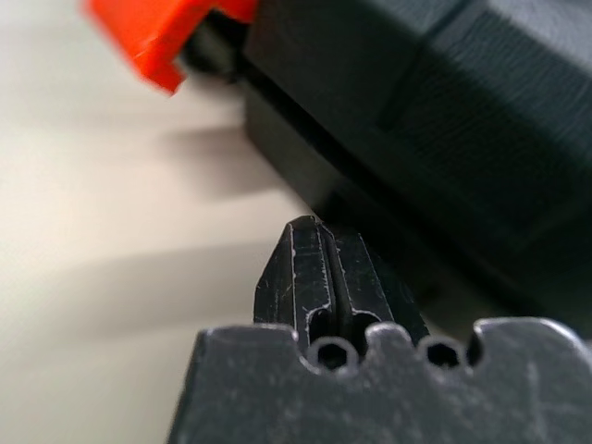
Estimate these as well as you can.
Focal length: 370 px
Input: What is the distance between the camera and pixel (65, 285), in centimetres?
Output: 8.5
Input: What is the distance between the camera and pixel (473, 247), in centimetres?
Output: 6.5
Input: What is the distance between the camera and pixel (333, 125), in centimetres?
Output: 7.6
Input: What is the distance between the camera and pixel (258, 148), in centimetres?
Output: 11.4
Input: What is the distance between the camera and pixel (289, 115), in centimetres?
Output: 8.6
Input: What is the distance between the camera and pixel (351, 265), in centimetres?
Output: 6.8
